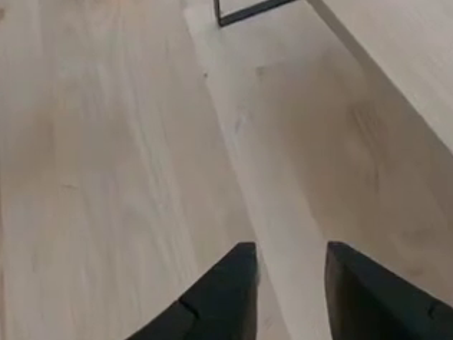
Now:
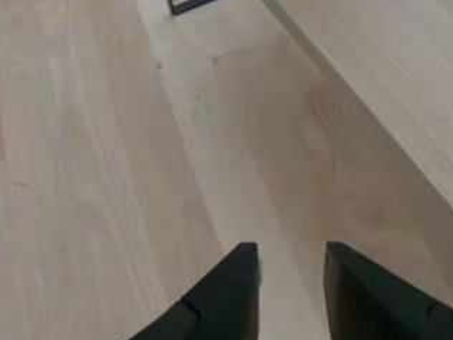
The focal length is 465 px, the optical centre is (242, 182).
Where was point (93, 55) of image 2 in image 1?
[141, 63]
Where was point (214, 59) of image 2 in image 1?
[259, 71]
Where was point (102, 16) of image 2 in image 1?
[150, 26]
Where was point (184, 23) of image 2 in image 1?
[230, 34]
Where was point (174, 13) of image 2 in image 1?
[220, 24]
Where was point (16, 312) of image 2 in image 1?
[61, 311]
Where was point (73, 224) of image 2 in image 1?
[119, 228]
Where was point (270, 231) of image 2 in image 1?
[311, 244]
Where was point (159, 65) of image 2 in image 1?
[205, 75]
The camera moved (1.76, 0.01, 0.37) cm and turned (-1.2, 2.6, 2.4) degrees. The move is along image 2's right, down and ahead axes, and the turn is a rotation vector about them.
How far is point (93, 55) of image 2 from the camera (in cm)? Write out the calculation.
Match in image 1: (141, 63)
Lens distortion: small
Corrected for the turn = (141, 63) rotated by (1.2, -2.6, -2.4) degrees = (113, 56)
Shift in x = 113 − 93 = 20 px
Pixels from centre = 113 − 242 = -129 px
Depth = (focal length × move right − pixels from centre × move ahead) ÷ shift = (465 × 1.76 − (-129) × 0.37) ÷ 20 = (818.4 − (-47.73)) ÷ 20 = 866.13 ÷ 20 = 43.3 cm
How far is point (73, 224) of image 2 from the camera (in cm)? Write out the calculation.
Match in image 1: (119, 228)
Lens distortion: small
Corrected for the turn = (119, 228) rotated by (1.2, -2.6, -2.4) degrees = (98, 224)
Shift in x = 98 − 73 = 25 px
Pixels from centre = 98 − 242 = -144 px
Depth = (focal length × move right − pixels from centre × move ahead) ÷ shift = (465 × 1.76 − (-144) × 0.37) ÷ 25 = (818.4 − (-53.28)) ÷ 25 = 871.68 ÷ 25 = 34.9 cm
